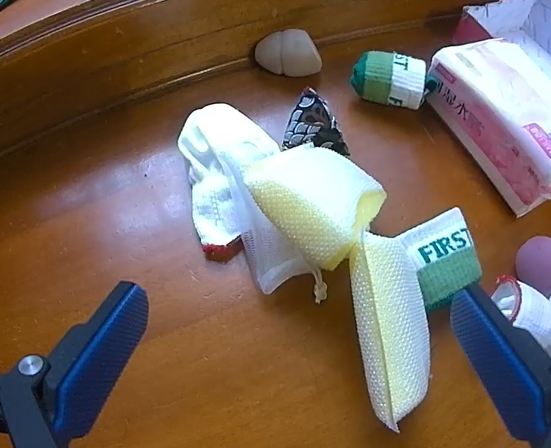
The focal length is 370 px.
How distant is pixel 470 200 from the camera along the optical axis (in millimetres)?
253

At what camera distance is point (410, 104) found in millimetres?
266

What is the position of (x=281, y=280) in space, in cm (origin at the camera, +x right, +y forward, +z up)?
(0.3, 21.1, -3.2)

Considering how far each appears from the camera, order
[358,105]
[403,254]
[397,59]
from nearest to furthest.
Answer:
[403,254]
[397,59]
[358,105]

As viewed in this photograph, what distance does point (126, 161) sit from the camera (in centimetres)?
25.5

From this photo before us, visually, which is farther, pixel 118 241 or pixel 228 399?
pixel 118 241

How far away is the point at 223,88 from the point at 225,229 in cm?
13.0

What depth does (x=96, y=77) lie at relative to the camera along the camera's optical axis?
0.812 ft

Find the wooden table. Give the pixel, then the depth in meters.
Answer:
[204,403], 0.192 meters

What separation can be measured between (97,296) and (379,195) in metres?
0.181

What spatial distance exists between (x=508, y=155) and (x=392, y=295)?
15.1cm

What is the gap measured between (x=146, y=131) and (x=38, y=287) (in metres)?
0.141

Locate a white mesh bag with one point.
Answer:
[269,254]

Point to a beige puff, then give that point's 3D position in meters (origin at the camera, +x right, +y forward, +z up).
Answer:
(287, 54), at (0.009, 0.271, 0.133)

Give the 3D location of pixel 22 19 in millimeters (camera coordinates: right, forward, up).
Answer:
(-192, 195, 141)

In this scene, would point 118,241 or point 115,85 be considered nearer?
point 118,241

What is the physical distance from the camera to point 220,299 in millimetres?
218

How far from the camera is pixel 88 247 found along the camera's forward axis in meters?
0.226

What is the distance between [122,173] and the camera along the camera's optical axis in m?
0.250

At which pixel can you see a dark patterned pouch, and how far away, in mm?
(316, 124), 241 mm

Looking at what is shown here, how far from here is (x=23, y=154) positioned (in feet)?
0.831

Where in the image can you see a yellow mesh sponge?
[389,324]

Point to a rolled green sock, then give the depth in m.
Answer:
(389, 82), 0.258 m
